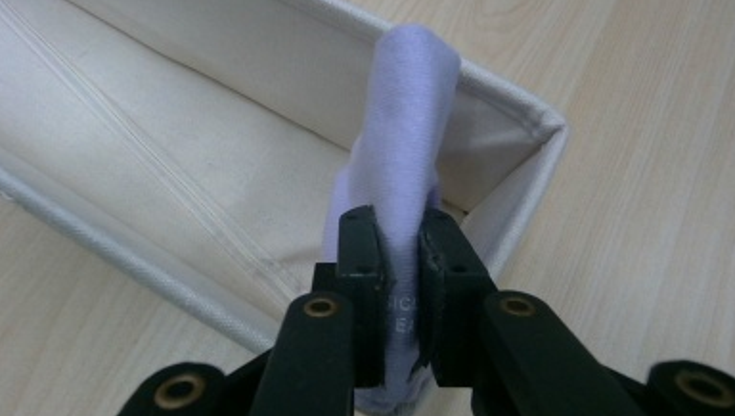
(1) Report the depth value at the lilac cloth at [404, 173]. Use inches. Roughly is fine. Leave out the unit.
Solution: 4
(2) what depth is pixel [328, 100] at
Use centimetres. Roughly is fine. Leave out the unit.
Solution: 19
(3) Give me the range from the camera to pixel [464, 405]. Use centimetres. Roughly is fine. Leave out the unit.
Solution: 19
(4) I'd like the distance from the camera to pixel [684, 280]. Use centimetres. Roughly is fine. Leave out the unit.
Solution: 21
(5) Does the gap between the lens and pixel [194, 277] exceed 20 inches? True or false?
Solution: false
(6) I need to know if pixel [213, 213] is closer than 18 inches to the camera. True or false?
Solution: true
